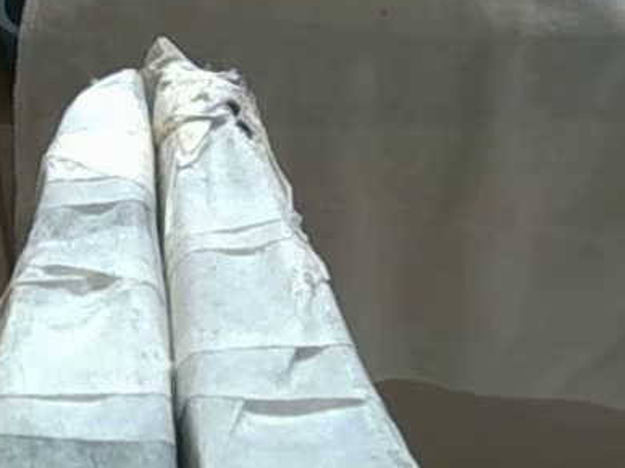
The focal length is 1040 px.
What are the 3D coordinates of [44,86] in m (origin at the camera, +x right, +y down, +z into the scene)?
(-0.097, -0.054, 0.366)

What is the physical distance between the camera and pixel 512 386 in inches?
22.33

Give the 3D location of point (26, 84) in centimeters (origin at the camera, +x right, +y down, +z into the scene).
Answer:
(-10.3, -5.4, 36.4)

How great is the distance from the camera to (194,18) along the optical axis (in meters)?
0.36

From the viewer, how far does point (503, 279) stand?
48.9 cm

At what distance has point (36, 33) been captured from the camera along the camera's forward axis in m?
0.35

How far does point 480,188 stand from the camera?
1.434 ft

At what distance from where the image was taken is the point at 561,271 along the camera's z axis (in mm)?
492

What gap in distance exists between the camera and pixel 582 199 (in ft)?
1.48

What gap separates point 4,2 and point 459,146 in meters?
0.18

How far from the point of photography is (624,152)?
1.428 feet

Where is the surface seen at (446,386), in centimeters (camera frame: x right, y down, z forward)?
(6.3, 7.5, 55.7)

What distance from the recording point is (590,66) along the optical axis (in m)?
0.40

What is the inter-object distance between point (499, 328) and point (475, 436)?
0.13 metres
